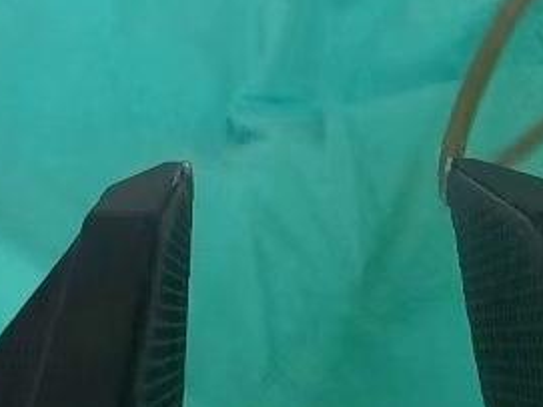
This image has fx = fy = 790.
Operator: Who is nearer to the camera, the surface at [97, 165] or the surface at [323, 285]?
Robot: The surface at [323, 285].
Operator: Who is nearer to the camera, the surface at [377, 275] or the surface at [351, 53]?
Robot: The surface at [377, 275].
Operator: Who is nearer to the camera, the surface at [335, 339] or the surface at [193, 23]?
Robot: The surface at [335, 339].
